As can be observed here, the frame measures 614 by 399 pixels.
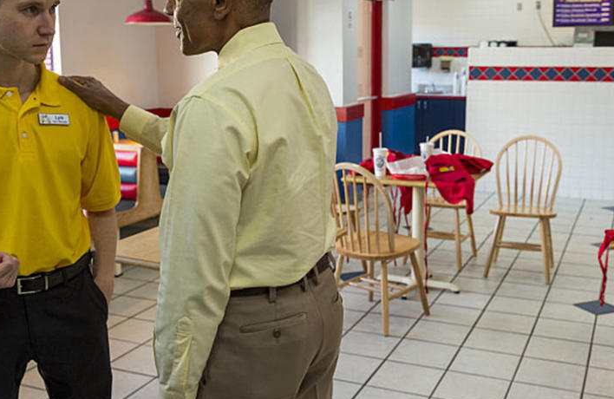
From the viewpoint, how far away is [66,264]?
1645 millimetres

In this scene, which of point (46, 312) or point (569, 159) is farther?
point (569, 159)

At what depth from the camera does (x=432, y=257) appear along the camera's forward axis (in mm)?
5227

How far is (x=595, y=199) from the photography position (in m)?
7.11

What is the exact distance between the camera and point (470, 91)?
749 centimetres

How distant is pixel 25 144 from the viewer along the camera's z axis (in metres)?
1.55

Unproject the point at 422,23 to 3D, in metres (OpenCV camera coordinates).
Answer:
(1.71, -2.59, 10.52)

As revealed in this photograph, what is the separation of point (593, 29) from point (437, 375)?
747 cm

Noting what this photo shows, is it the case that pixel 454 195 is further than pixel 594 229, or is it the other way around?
pixel 594 229

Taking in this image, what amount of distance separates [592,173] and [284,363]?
643 centimetres

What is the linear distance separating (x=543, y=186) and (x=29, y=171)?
20.5 ft

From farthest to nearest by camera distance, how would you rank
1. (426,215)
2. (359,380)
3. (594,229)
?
(594,229), (426,215), (359,380)

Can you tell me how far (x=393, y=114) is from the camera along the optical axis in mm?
8052

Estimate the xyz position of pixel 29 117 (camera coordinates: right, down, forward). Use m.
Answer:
(-0.59, -0.18, 1.56)

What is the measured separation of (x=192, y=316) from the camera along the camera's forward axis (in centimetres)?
127

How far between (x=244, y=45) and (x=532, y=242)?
4652 millimetres

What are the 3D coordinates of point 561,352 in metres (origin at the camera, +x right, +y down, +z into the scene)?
(1.25, 0.75, 3.56)

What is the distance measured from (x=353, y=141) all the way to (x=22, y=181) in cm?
566

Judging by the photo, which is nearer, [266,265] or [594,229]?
[266,265]

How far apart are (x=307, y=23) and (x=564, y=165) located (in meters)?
2.91

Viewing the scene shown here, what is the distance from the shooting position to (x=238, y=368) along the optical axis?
1.32 m

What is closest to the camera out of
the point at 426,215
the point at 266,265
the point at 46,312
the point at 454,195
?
the point at 266,265

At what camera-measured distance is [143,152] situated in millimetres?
5056
